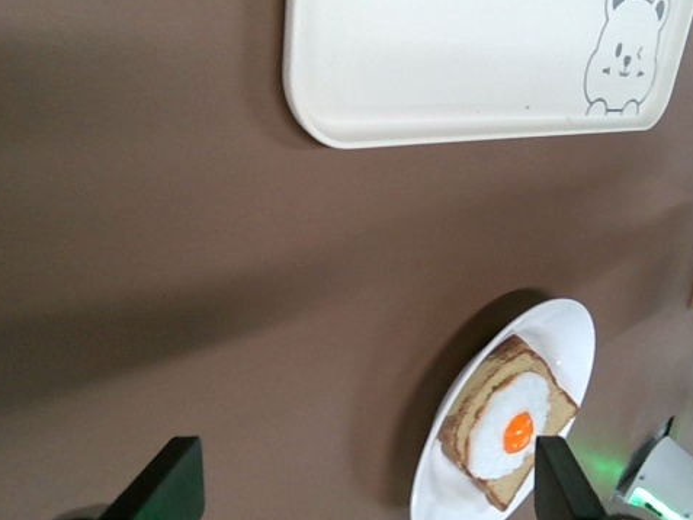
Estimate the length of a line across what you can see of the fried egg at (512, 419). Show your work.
Actual size ≈ 9.1 cm
Opposite edges: (483, 478), (536, 373)
Size in pixels = √((536 − 483)² + (478 − 373)²) = 118 px
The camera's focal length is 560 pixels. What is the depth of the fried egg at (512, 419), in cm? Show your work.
Depth = focal length × actual size / size in pixels = 560 × 9.1 / 118 = 43.2 cm
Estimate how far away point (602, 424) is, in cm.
71.4
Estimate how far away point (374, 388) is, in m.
0.353
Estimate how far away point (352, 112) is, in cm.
26.6
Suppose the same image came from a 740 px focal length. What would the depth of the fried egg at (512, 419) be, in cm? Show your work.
Depth = focal length × actual size / size in pixels = 740 × 9.1 / 118 = 57.1 cm
